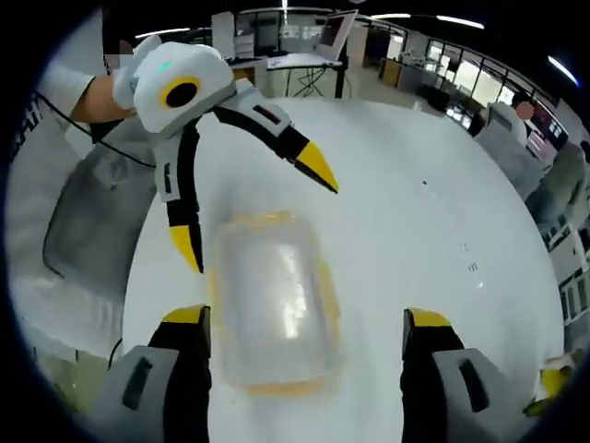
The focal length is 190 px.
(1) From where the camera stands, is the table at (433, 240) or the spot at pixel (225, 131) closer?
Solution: the table at (433, 240)
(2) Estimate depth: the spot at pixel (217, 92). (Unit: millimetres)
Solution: 105 mm
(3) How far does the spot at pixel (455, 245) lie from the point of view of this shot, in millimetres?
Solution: 275 mm
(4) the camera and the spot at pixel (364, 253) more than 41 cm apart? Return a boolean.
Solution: false
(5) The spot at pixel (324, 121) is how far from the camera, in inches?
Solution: 19.7 in
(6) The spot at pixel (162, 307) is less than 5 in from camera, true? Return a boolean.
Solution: false
